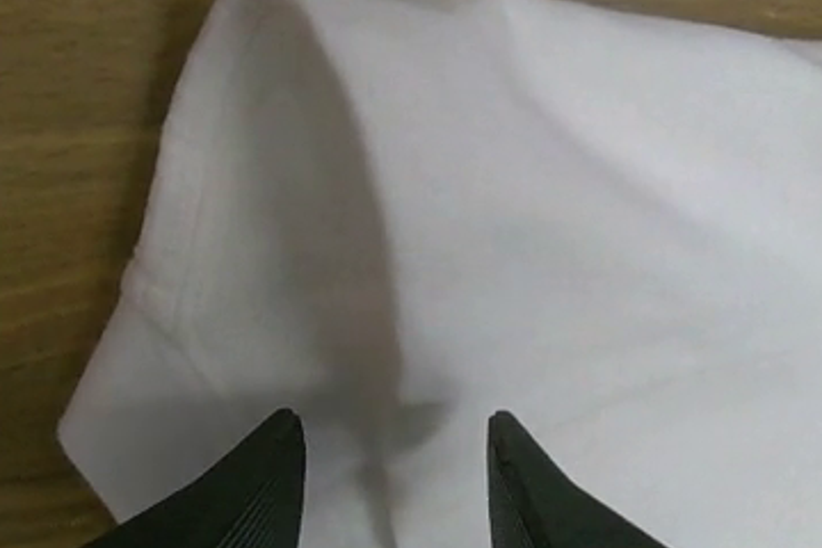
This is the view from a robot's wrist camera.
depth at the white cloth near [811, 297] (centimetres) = 19.7
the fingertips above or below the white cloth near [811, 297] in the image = below
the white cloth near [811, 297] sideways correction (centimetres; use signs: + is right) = 9.1
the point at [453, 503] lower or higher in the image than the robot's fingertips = lower
